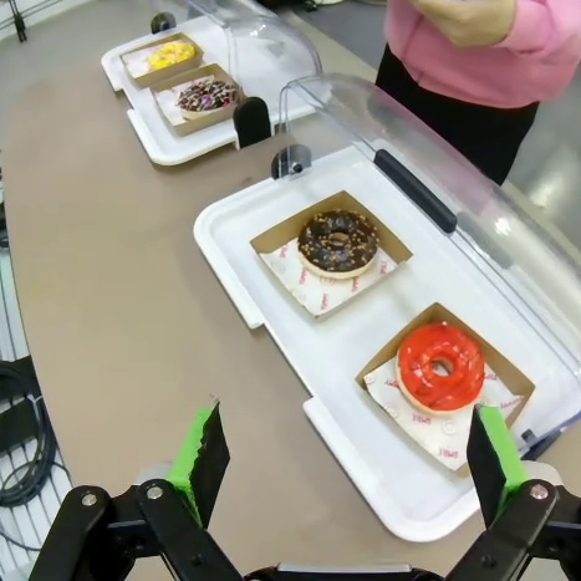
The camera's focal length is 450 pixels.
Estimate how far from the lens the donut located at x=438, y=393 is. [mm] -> 419 mm
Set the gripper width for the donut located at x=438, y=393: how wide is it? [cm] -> 8.7 cm
